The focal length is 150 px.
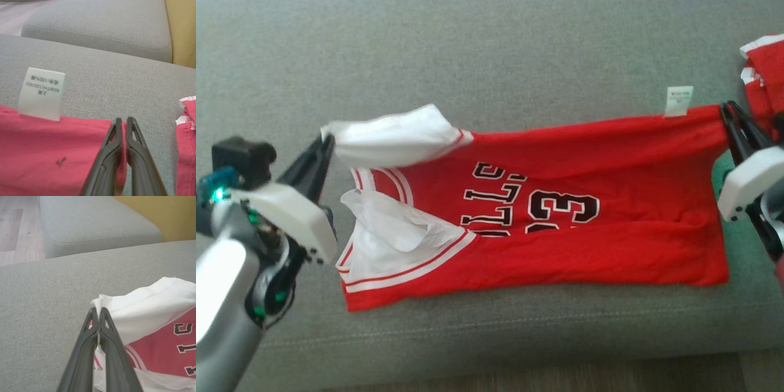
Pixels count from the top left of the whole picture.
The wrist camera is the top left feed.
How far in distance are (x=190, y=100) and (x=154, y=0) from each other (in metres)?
0.902

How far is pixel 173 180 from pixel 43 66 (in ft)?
0.891

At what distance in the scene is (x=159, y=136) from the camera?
193mm

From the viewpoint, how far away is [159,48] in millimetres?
501

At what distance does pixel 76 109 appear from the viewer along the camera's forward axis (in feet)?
0.731

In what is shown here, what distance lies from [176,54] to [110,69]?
1.077ft

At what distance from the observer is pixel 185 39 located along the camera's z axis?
0.450 metres

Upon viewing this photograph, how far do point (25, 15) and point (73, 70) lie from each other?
61.83 inches

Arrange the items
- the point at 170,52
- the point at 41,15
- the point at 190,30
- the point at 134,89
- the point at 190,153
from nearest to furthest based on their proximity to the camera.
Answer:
the point at 190,153 → the point at 134,89 → the point at 190,30 → the point at 170,52 → the point at 41,15

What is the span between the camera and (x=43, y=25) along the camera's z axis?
56.5 cm

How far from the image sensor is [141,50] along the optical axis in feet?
1.661

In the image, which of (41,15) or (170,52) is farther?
(41,15)

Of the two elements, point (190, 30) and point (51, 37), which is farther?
point (51, 37)

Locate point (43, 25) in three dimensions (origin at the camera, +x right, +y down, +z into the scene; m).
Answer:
(-0.191, -0.256, 0.566)

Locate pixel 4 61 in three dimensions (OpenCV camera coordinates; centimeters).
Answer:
(-17.1, -6.8, 30.8)

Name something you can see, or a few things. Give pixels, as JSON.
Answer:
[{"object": "white care label", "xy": [42, 93]}]

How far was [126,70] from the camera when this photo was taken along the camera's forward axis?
0.302m

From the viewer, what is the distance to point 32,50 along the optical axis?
1.133 feet
